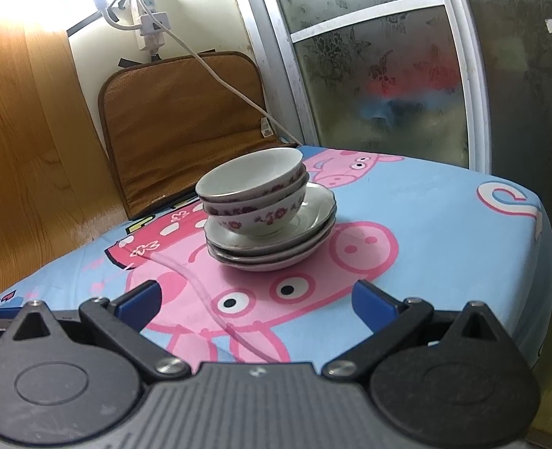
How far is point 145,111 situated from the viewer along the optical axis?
503 millimetres

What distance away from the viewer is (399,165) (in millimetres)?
364

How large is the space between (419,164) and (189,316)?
333 mm

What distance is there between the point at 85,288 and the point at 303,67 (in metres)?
0.63

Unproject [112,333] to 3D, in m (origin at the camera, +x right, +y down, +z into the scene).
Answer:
(-0.043, 0.030, 0.065)

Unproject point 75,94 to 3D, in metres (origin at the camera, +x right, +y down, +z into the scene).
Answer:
(-0.384, -0.250, 0.421)

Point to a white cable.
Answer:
(220, 80)

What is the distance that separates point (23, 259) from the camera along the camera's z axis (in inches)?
16.02

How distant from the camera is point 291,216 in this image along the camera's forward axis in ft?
0.75

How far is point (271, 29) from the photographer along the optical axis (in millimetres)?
597

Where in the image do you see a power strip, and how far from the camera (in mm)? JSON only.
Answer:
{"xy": [149, 22], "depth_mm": 412}

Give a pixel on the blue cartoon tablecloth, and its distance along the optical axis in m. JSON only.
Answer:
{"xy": [438, 228], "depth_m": 0.231}

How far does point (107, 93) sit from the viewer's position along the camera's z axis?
0.45 meters

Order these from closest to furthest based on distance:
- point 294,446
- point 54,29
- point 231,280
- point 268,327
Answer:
1. point 294,446
2. point 268,327
3. point 231,280
4. point 54,29

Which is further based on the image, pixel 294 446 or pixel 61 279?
pixel 61 279

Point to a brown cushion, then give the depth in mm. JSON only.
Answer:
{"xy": [181, 127], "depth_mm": 557}

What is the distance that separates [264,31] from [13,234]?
28.49 inches

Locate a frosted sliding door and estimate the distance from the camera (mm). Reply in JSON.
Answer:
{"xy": [380, 64], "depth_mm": 470}

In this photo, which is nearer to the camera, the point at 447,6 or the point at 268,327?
the point at 268,327

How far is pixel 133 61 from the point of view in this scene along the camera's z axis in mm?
475

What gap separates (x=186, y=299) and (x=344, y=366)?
0.20m

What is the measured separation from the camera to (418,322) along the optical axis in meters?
0.07
